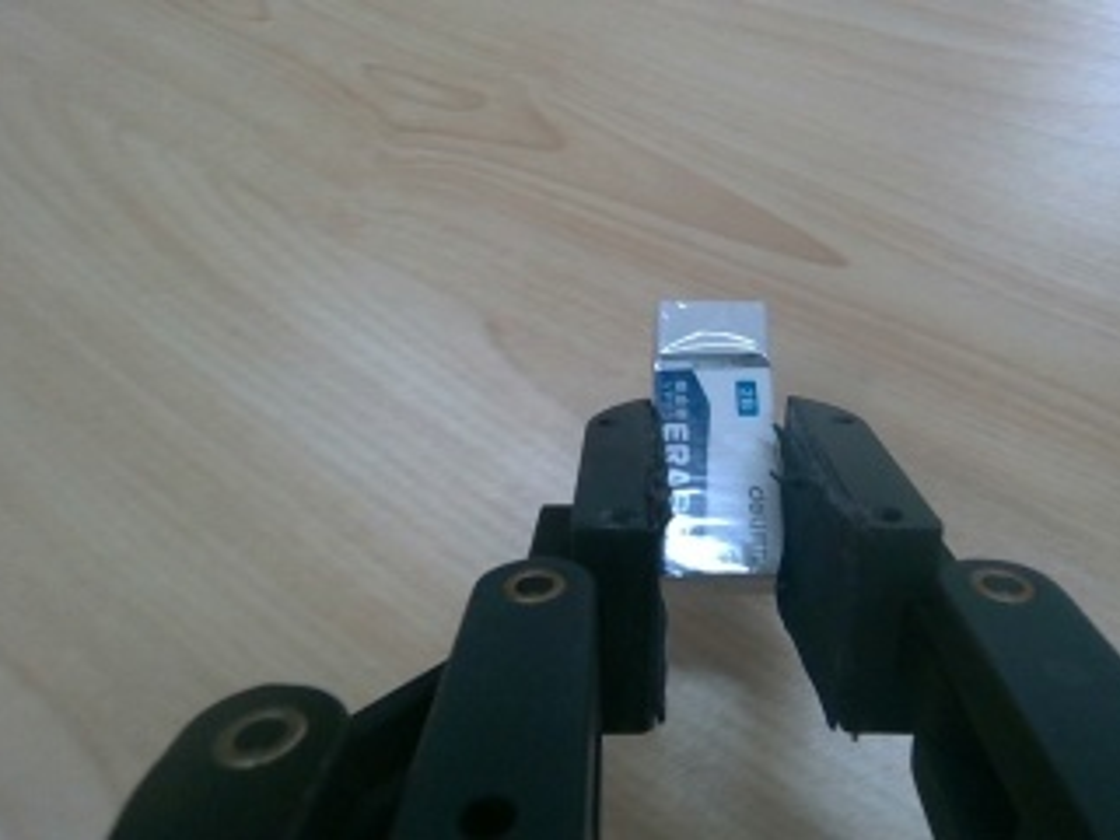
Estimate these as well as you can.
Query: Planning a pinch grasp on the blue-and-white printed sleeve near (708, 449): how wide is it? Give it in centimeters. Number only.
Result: 1.3
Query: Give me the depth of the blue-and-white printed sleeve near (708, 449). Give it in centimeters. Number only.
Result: 9.2
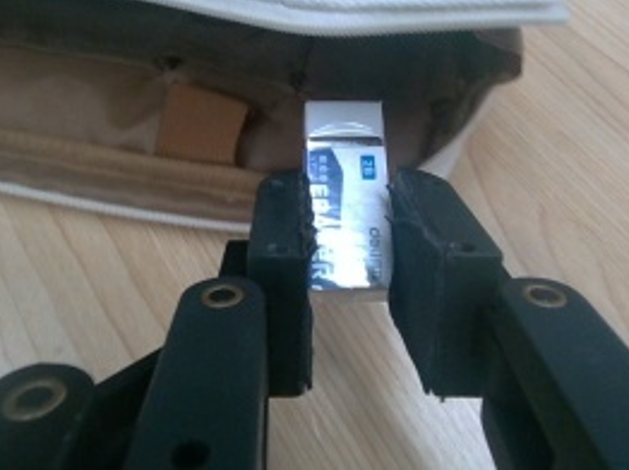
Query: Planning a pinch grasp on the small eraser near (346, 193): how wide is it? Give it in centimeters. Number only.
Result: 1.3
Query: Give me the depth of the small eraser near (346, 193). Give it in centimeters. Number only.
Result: 9.0
